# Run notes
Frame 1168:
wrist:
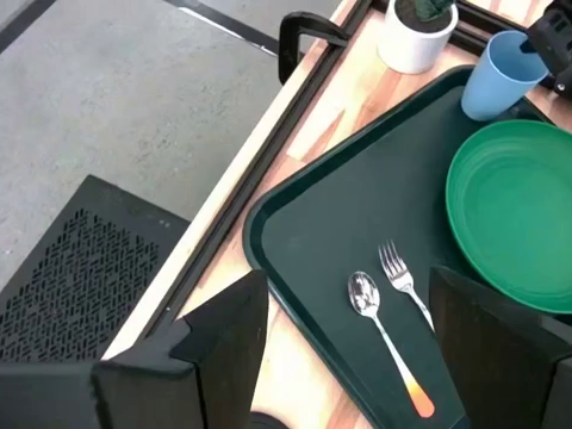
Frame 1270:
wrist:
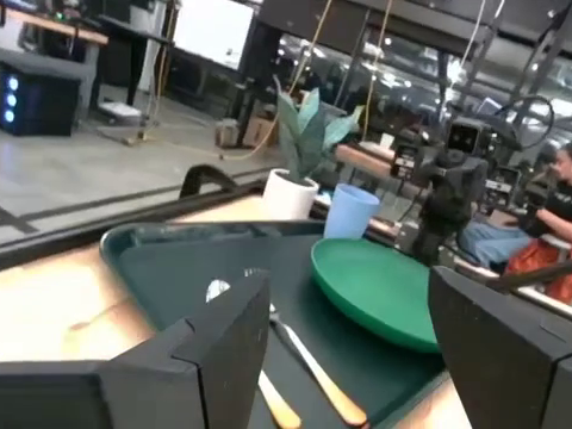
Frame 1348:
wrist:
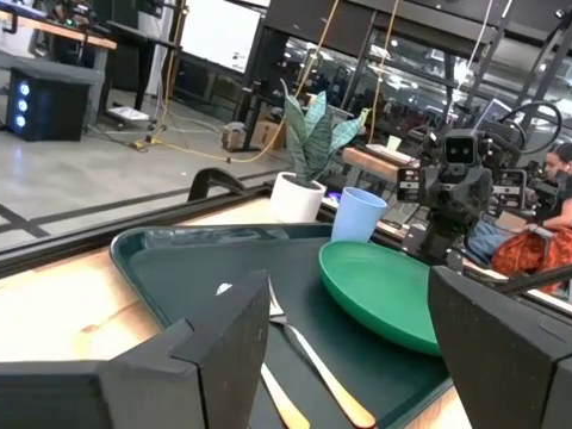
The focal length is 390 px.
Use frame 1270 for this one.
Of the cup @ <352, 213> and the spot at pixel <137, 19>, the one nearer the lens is the cup @ <352, 213>.
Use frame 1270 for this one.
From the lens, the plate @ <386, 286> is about 56.1 cm away.
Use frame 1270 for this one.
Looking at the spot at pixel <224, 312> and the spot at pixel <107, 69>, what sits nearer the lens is the spot at pixel <224, 312>.
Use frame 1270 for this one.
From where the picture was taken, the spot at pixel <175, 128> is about 472.1 cm away.
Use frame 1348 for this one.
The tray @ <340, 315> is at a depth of 46.6 cm.
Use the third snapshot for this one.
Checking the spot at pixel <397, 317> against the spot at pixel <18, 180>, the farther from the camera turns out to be the spot at pixel <18, 180>.
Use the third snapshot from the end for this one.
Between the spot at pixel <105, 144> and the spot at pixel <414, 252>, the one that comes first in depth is the spot at pixel <414, 252>.
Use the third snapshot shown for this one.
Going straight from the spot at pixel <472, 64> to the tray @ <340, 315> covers 470.7 cm.
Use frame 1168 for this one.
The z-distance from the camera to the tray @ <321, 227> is 47.2 cm.
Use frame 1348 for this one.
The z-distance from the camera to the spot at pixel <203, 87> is 524.9 cm.
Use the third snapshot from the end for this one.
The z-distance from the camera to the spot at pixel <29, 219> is 136.9 cm.
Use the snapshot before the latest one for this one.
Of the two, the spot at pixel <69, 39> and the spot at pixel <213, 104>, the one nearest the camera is the spot at pixel <69, 39>.
